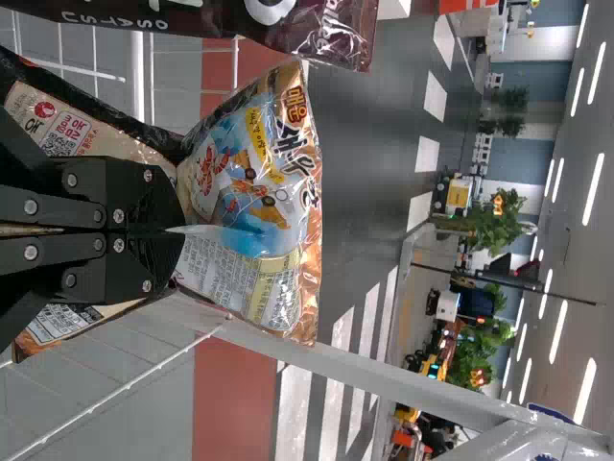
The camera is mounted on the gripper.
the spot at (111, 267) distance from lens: 12.9 cm
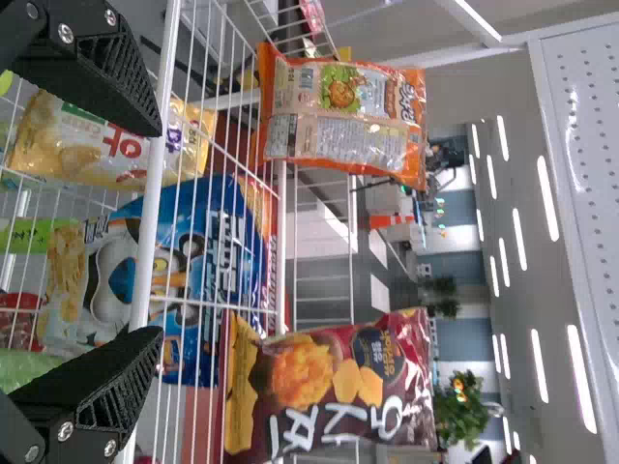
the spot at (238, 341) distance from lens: 38.9 cm
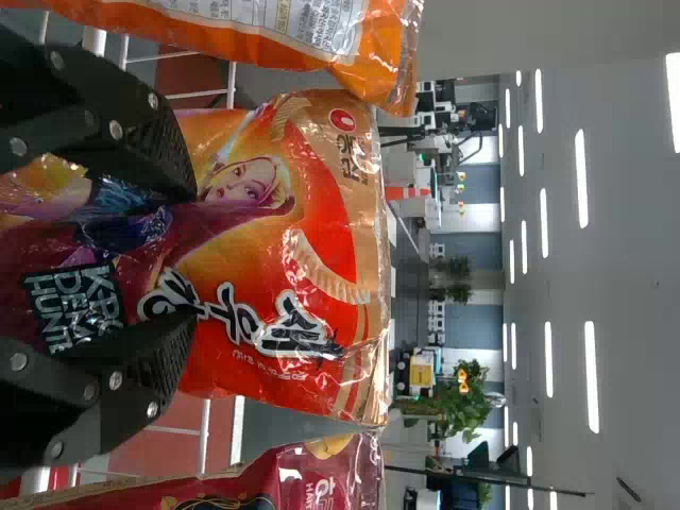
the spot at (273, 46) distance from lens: 19.8 cm
